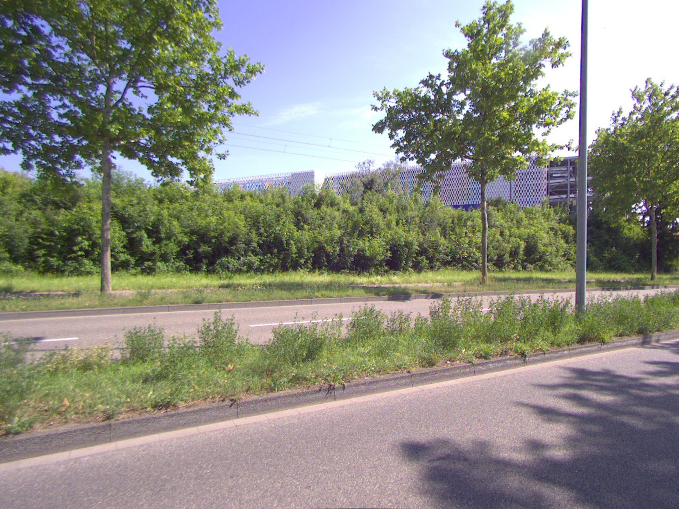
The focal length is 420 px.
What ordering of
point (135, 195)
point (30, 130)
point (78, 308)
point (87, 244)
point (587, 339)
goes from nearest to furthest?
point (587, 339)
point (78, 308)
point (30, 130)
point (87, 244)
point (135, 195)

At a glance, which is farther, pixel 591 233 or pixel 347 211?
pixel 591 233

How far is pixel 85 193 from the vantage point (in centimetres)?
2427

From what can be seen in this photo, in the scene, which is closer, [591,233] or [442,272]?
[442,272]

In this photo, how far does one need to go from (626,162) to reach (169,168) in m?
24.6

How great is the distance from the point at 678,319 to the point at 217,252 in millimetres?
21790

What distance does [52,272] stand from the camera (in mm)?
20148

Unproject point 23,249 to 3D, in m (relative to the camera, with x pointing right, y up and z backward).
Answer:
(-14.97, 0.24, -20.75)

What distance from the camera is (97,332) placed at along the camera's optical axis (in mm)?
7712

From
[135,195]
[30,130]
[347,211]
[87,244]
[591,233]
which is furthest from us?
[591,233]

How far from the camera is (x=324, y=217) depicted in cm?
3165

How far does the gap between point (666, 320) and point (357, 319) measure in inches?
257

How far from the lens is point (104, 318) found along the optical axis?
30.1ft

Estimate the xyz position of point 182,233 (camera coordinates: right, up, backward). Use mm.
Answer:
(-8872, 1137, -24284)

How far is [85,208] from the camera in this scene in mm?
20937

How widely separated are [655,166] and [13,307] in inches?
1352

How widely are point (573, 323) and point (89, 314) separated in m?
10.3

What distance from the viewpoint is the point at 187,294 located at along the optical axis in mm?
11895

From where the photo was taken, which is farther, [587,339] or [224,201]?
[224,201]

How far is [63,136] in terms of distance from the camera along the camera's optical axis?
549 inches

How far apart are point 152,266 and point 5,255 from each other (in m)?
6.25

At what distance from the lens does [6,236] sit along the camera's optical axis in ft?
68.1

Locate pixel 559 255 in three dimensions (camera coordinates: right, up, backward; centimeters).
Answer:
(2014, -10, -3719)
